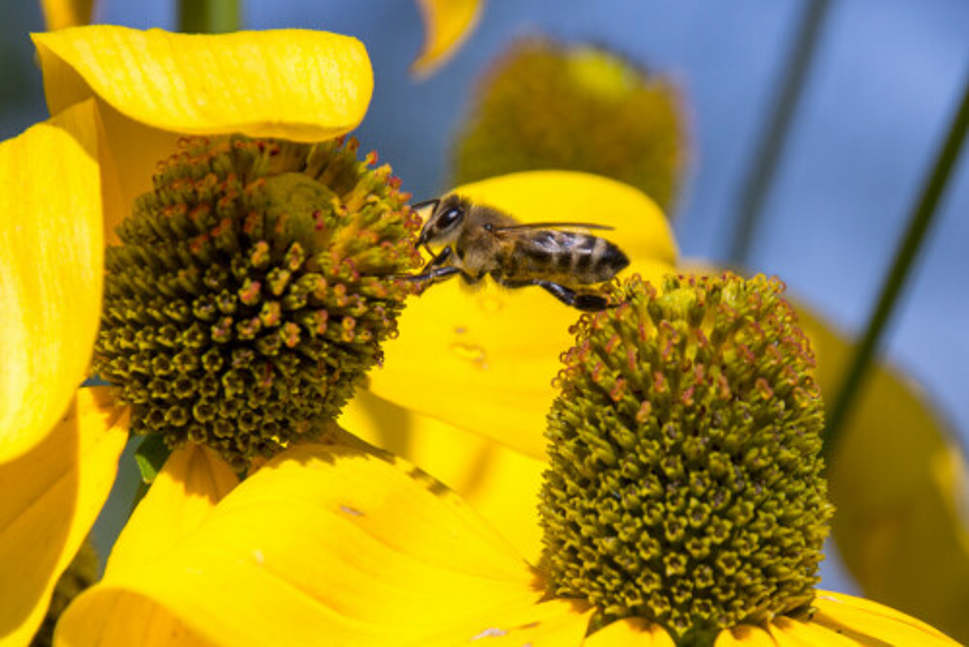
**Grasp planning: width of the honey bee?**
4 mm

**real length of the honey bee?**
13 mm

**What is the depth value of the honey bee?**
131 mm

